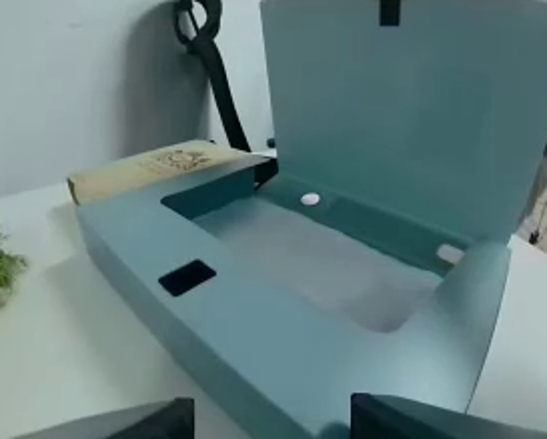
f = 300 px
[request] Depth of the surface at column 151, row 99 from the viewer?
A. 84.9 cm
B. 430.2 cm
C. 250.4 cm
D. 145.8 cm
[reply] A
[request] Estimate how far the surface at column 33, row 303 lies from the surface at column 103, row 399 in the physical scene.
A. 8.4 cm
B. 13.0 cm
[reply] B
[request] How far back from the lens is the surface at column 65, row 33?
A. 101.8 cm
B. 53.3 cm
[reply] B
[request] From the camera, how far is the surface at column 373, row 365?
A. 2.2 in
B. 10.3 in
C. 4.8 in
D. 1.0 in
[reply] C
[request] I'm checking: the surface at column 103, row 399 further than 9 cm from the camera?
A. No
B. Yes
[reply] B
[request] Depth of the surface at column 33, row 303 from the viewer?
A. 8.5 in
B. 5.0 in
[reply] A
